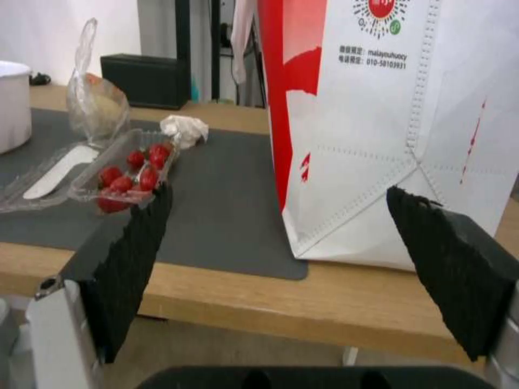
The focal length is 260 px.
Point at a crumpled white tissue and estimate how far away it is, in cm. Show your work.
Location: (184, 130)
Endpoints: (161, 130), (207, 135)
Size in the image = sqrt((207 - 161)^2 + (135 - 130)^2) = 46 px
True size ≈ 9.0 cm
Distance = focal length * true size / size in the image = 260 * 9.0 / 46 = 50.9 cm
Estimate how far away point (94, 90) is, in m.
0.474
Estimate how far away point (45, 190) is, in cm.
34.0
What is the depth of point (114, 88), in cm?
50.0
